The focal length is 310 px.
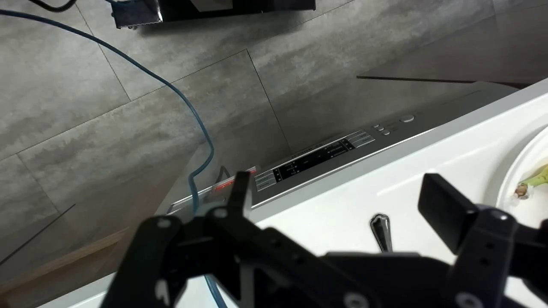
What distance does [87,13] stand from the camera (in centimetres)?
101.4

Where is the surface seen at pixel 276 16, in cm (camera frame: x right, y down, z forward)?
(0.2, -48.3, 109.9)

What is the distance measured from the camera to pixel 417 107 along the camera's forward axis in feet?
1.744

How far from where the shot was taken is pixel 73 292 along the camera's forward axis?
0.408 metres

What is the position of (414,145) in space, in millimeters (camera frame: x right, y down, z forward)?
(168, -11, 382)

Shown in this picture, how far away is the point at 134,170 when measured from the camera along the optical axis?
114.9 centimetres

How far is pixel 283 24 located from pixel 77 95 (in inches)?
29.33

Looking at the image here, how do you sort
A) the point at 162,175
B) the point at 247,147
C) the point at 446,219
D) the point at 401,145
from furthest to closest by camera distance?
1. the point at 162,175
2. the point at 247,147
3. the point at 401,145
4. the point at 446,219

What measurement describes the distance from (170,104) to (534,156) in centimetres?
101.4

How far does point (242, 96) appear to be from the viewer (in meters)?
1.150

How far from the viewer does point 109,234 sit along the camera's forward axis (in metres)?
0.628

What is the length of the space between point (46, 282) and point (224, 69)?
799 millimetres

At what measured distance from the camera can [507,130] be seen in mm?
371

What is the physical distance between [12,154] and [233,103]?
785mm

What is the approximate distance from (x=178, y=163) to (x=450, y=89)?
32.07 inches

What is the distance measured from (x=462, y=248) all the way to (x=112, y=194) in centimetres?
110.3

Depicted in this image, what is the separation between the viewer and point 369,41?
3.788 ft

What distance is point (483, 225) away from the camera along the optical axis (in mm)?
106

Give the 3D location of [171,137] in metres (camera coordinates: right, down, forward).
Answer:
(-0.380, -0.061, 1.134)

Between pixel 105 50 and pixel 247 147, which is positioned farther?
pixel 105 50

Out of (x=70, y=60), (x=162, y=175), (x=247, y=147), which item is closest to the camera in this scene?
(x=247, y=147)

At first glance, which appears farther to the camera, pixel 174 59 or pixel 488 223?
pixel 174 59
